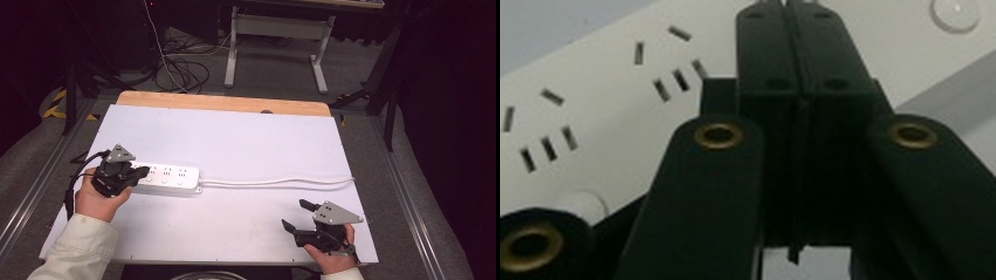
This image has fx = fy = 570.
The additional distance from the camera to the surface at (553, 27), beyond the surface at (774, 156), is 12 cm.
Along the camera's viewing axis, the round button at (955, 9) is 17 cm out.
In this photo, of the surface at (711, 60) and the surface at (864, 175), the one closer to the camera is the surface at (864, 175).
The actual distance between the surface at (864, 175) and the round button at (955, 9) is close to 11 cm.
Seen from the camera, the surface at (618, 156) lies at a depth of 16 cm.
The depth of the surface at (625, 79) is 17 cm.
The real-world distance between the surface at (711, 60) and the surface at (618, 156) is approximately 4 cm.
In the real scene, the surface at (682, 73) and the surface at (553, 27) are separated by 7 cm, point to point.
